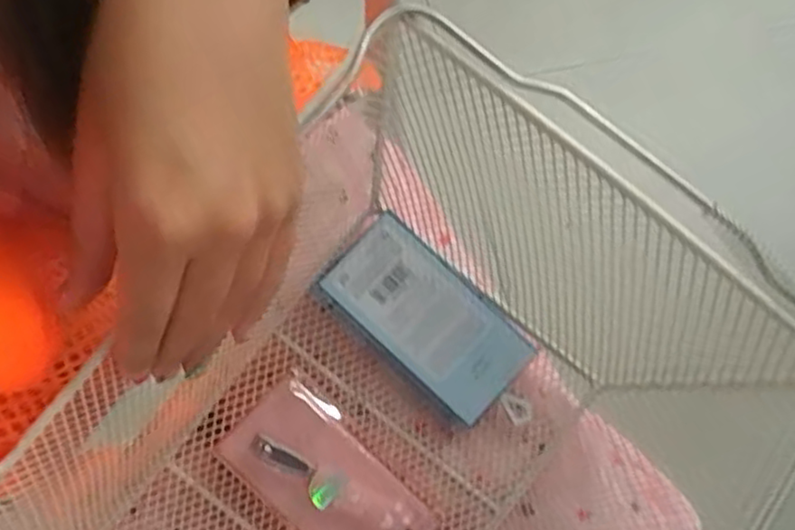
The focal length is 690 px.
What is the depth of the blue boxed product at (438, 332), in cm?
40.2
